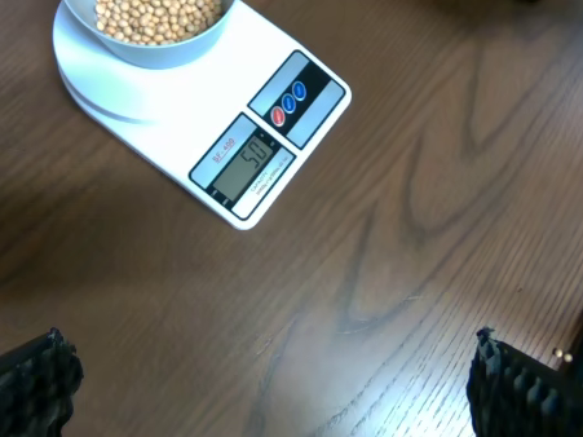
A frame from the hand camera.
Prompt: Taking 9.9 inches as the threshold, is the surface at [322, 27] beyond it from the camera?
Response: Yes

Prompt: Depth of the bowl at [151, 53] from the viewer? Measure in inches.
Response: 10.6 inches

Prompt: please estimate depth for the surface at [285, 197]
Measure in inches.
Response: 13.4 inches

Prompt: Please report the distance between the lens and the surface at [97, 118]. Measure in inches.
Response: 12.2 inches

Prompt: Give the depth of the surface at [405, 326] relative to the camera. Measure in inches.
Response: 13.2 inches

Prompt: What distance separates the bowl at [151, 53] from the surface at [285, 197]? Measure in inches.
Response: 5.6 inches

